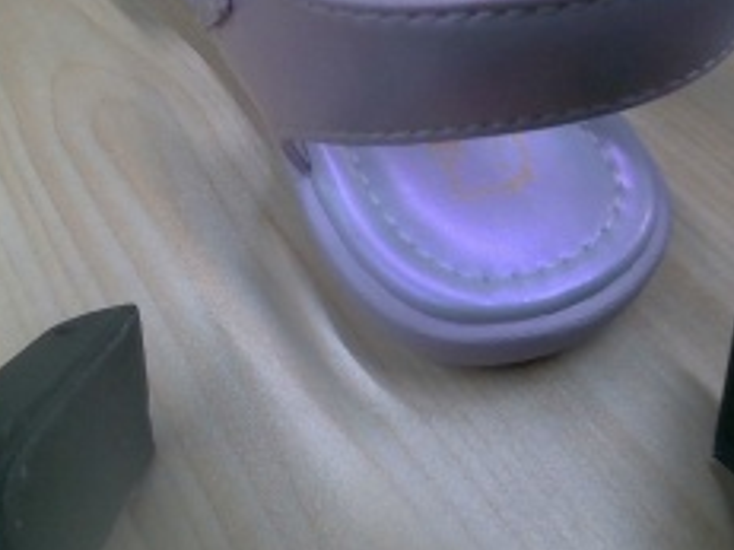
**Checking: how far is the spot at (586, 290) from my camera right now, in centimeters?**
9.6 centimeters

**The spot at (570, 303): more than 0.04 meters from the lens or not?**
yes

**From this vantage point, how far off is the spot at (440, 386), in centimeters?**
10.5 centimeters

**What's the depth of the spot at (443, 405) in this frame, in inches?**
4.1 inches

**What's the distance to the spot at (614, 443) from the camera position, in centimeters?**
10.0 centimeters

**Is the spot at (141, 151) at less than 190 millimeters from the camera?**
yes

